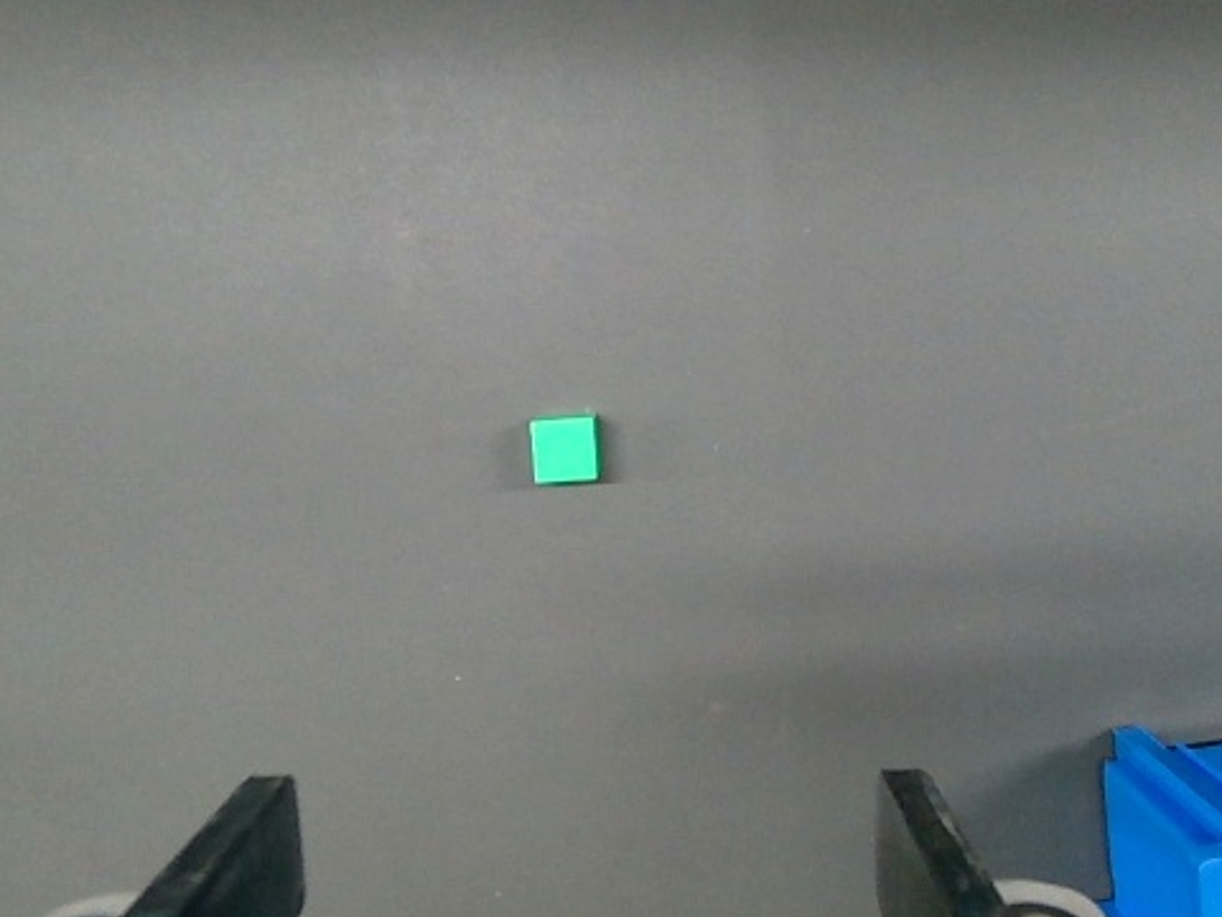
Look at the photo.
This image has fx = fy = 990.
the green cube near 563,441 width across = 0.039 metres
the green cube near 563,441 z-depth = 0.581 metres
